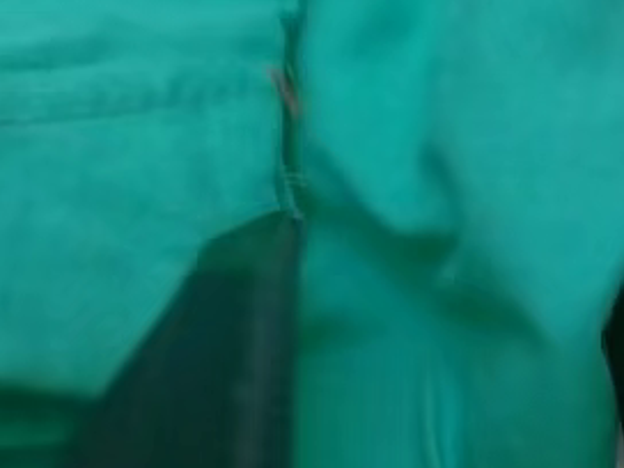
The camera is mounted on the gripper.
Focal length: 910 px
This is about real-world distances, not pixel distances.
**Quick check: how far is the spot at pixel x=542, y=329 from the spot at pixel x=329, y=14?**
4.5 centimeters

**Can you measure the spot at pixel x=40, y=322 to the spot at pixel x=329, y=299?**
3.0 centimeters

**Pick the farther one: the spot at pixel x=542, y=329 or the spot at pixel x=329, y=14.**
The spot at pixel x=329, y=14

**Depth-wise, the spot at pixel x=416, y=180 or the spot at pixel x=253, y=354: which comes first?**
The spot at pixel x=253, y=354

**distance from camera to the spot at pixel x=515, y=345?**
8.2 centimeters

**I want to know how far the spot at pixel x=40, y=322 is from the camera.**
9.4 centimeters

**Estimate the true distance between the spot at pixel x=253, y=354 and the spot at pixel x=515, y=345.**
2.6 centimeters

